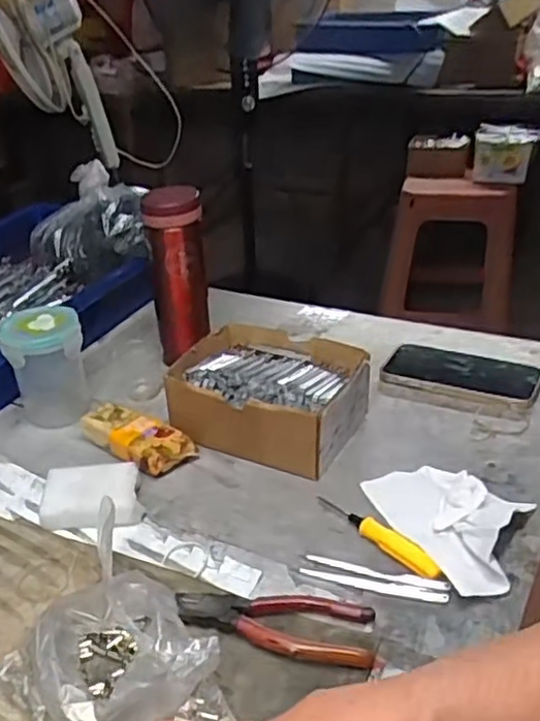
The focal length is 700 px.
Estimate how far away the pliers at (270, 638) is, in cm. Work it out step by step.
Edges: (180, 618), (373, 651)
Actual size across the line of sight ≈ 13.5 cm
Size in pixels = √((373 − 180)² + (651 − 618)²) = 196 px
Depth = focal length × actual size ÷ size in pixels = 700 × 13.5 ÷ 196 = 48.2 cm
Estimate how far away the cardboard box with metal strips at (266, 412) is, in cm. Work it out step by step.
Edges: (165, 396), (369, 396)
Actual size across the line of sight ≈ 19.6 cm
Size in pixels = 369 − 165 = 204 px
Depth = focal length × actual size ÷ size in pixels = 700 × 19.6 ÷ 204 = 67.3 cm
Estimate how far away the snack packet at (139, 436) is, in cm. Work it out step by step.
Edges: (87, 412), (184, 463)
Actual size across the line of sight ≈ 10.4 cm
Size in pixels = √((184 − 87)² + (463 − 412)²) = 110 px
Depth = focal length × actual size ÷ size in pixels = 700 × 10.4 ÷ 110 = 66.2 cm
